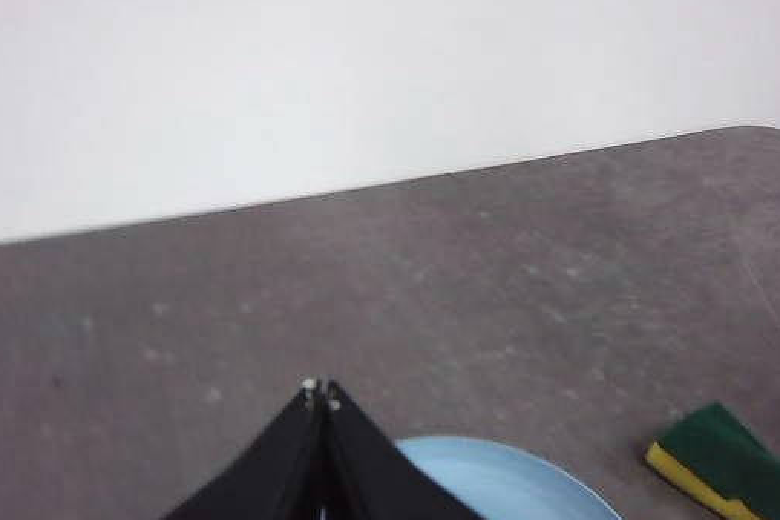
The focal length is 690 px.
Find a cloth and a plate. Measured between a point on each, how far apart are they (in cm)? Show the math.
Cloth: at (737, 468), depth ≈ 43.4 cm
Plate: at (509, 491), depth ≈ 45.6 cm
Offset across the image ≈ 13.7 cm
Depth offset = 45.6 − 43.4 = 2.2 cm
Distance = √(offset across the image² + depth offset²) = √(13.7² + 2.2²) = 13.9 cm
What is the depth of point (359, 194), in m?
0.875
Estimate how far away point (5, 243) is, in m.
0.763
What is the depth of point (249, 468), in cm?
9.5
